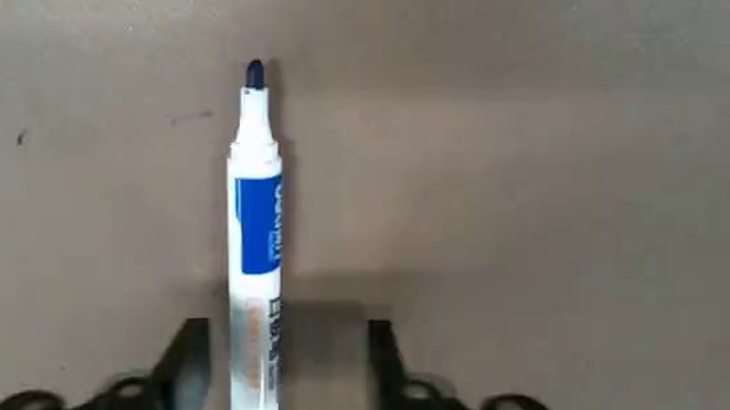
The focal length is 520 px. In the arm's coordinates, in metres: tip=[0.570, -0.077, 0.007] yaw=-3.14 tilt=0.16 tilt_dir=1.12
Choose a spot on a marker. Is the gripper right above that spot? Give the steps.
Marker: pixel (257, 277)
Spot straight below the gripper: (293, 327)
Gap right in the picture ~ -0.007 m
Gap up in the picture ~ 0.025 m
Picture right, in the arm's axes = (cos(yaw), sin(yaw)) = (cos(-3.14), sin(-3.14)) = (-1.000, -0.002)
Picture up, in the arm's axes = (-sin(yaw), cos(yaw)) = (0.002, -1.000)
Move = gap right * picture right + gap up * picture up = -0.007 * (-1.000, -0.002) + 0.025 * (0.002, -1.000) = (0.007, -0.025) m
Target = tip + move = (0.570, -0.077) + (0.007, -0.025) = (0.577, -0.102) m
Distance to move = sqrt(0.007**2 + (-0.025)**2) = 0.026 m
Lined up (within 0.02 m)? 0.026 >= 0.02, so no
